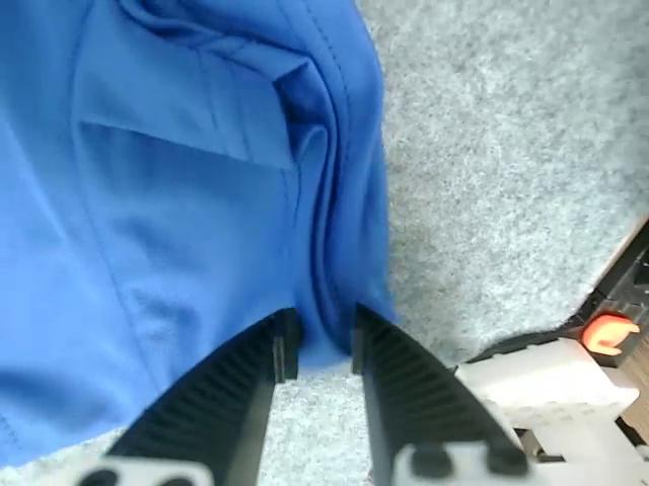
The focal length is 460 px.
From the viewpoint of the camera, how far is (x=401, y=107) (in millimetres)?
137

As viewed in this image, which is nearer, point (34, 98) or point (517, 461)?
point (517, 461)

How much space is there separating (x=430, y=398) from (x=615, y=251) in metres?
0.129

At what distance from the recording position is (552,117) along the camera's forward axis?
0.479 ft

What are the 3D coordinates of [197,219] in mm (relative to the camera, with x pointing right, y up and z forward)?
(-37, 7, 133)

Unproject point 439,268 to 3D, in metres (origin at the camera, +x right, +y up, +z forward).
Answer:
(0.044, -0.009, 0.172)

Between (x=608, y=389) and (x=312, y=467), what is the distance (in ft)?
0.469

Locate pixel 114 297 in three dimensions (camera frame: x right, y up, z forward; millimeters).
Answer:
(-64, -16, 140)

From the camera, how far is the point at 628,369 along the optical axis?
0.219 metres

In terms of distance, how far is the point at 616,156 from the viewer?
0.157 m

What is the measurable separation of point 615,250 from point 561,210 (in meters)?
0.035

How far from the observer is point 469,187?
0.511 feet

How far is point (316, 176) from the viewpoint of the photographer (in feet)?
0.420

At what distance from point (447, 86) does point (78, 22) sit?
0.098 metres

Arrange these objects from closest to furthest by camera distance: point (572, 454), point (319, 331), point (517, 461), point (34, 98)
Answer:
point (517, 461) < point (34, 98) < point (319, 331) < point (572, 454)

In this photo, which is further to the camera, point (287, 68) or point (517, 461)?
point (287, 68)

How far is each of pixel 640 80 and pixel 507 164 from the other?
0.047 m

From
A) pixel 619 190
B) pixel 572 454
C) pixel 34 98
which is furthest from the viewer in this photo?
pixel 572 454

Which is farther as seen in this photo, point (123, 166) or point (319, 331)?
point (319, 331)

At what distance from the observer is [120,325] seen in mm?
146

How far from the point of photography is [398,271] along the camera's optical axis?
170 mm

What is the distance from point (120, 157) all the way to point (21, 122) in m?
0.023

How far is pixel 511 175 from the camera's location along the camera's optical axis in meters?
0.155
